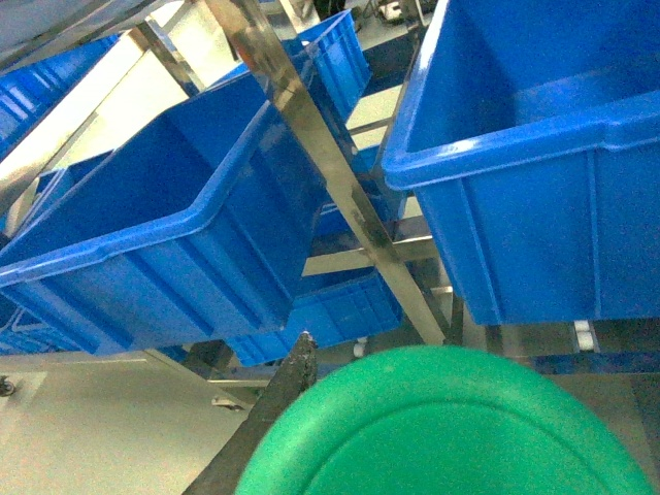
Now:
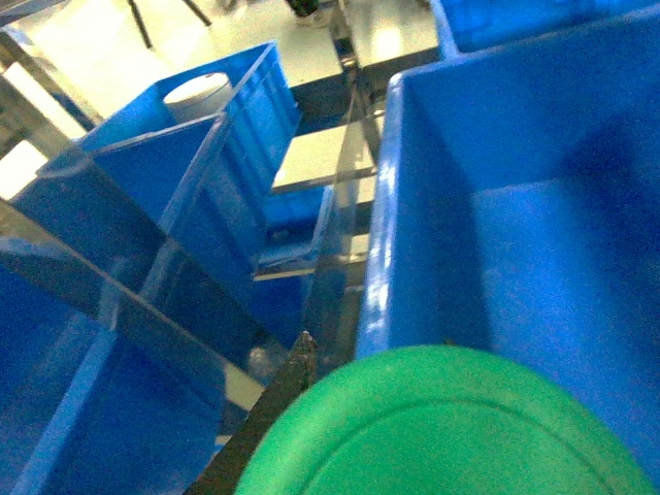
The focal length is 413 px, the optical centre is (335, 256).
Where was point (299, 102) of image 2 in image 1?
[370, 64]
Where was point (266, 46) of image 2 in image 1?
[343, 14]
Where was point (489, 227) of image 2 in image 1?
[526, 109]
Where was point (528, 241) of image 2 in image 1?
[558, 112]
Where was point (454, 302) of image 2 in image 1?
hidden
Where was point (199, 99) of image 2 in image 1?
hidden
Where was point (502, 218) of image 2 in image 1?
[538, 101]
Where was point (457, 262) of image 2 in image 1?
hidden
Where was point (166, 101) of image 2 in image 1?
hidden
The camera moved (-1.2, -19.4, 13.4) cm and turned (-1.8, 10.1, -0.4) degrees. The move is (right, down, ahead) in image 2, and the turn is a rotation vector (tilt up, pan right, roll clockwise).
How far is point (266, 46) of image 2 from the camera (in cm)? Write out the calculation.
Match in image 1: (343, 14)
Lens distortion: small
With the camera's turn undone = (343, 14) rotated by (1.8, -10.1, 0.4) degrees = (271, -7)
Shift in y = -7 - 46 = -53 px
Pixels from centre = -7 - 256 = -263 px
Depth = (focal length · move down - pixels from centre · move ahead) / shift = (413 · (-19.4) - (-263) · 13.4) / (-53) = (-8012.2 - (-3524.2)) / (-53) = -4488 / (-53) = 84.7 cm
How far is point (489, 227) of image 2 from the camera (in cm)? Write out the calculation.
Match in image 1: (526, 109)
Lens distortion: small
With the camera's turn undone = (526, 109) rotated by (1.8, -10.1, 0.4) degrees = (446, 105)
Shift in y = 105 - 227 = -122 px
Pixels from centre = 105 - 256 = -151 px
Depth = (focal length · move down - pixels from centre · move ahead) / shift = (413 · (-19.4) - (-151) · 13.4) / (-122) = (-8012.2 - (-2023.4)) / (-122) = -5988.8 / (-122) = 49.1 cm
